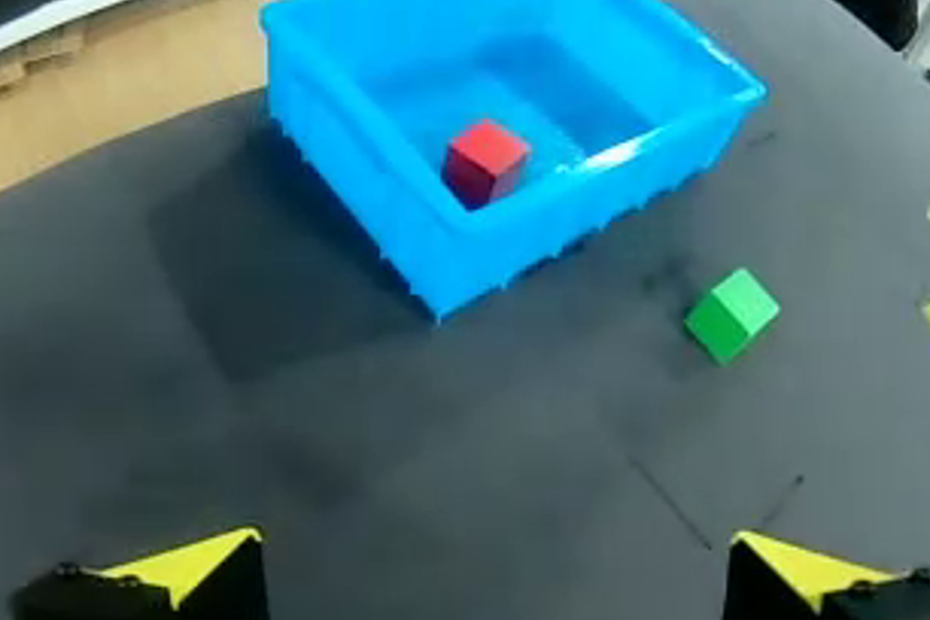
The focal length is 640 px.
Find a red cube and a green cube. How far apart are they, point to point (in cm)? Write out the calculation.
Red cube: pixel (487, 159), depth ≈ 29.4 cm
Green cube: pixel (730, 311), depth ≈ 28.4 cm
Difference across the image ≈ 13.3 cm
Depth difference = 29.4 - 28.4 = 1.0 cm
Total distance = √(difference across the image² + depth difference²) = √(13.3² + 1.0²) = 13.3 cm
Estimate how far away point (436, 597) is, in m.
0.216
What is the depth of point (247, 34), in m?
1.463
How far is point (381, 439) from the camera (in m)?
0.245
